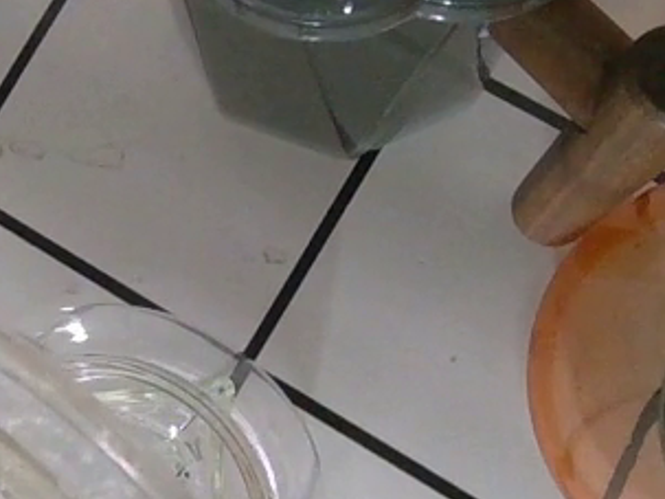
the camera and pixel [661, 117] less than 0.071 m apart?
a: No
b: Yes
a
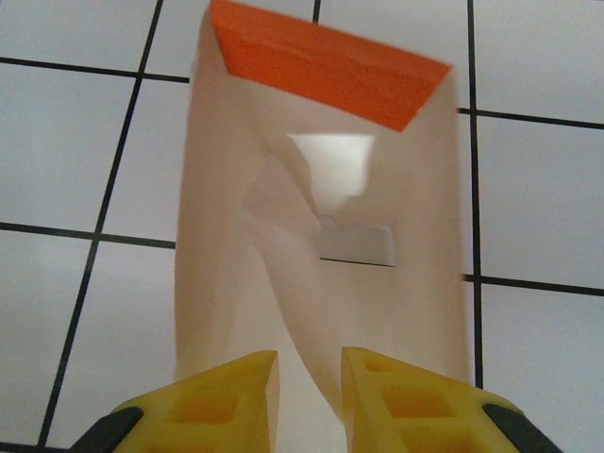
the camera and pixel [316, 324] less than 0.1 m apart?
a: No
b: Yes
a
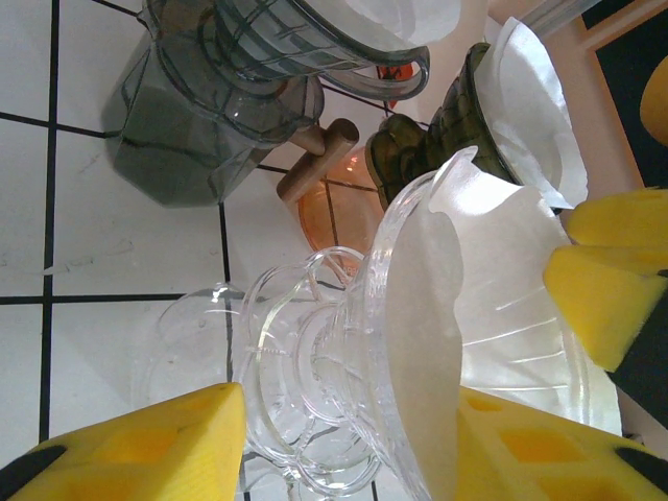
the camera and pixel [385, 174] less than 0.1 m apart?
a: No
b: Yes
a
